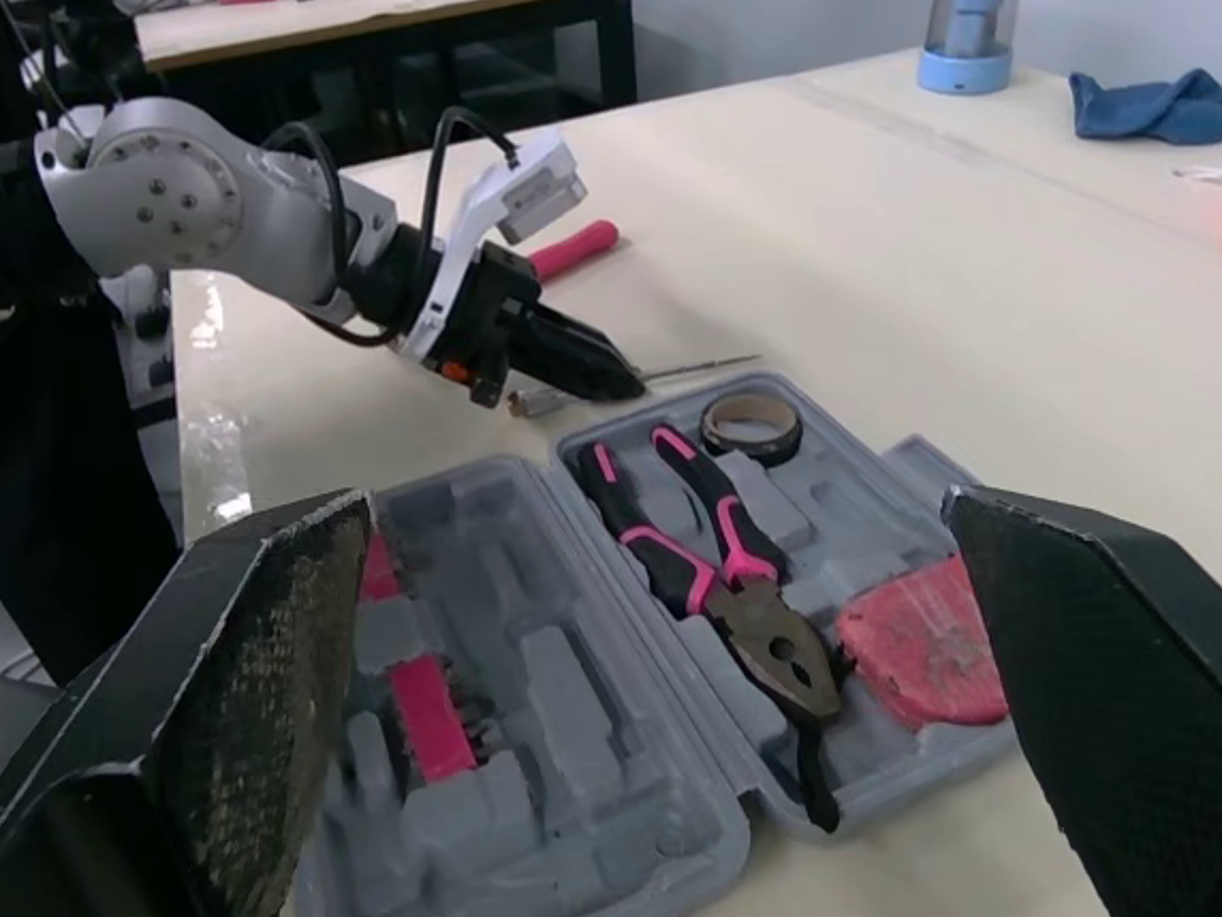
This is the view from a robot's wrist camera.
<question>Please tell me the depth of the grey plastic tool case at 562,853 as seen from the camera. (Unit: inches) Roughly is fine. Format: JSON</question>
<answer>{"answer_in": 9}</answer>
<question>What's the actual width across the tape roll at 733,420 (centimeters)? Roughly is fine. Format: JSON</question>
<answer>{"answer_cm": 4}</answer>
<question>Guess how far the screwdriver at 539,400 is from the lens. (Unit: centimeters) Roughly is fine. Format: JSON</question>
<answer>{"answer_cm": 41}</answer>
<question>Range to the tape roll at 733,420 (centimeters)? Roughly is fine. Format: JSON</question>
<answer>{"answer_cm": 37}</answer>
